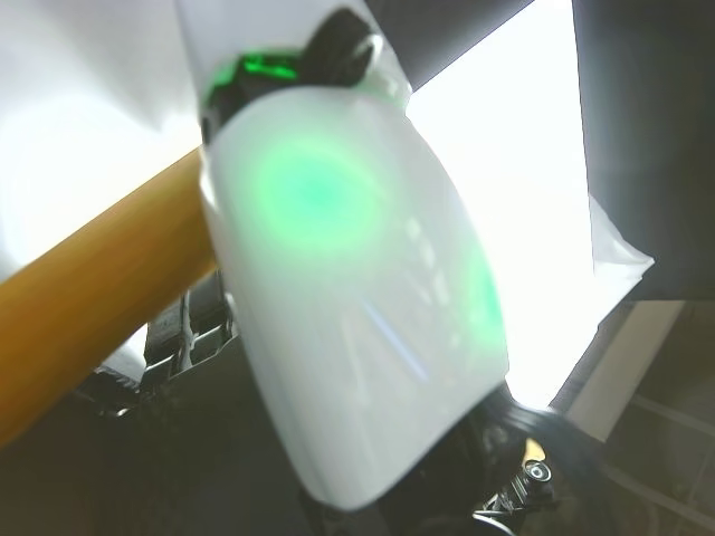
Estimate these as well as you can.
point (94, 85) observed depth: 20.5 centimeters.
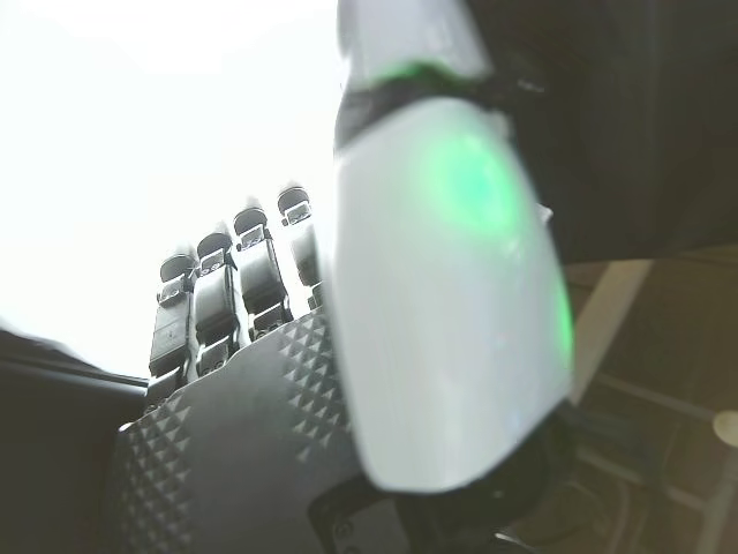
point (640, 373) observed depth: 201.0 centimeters.
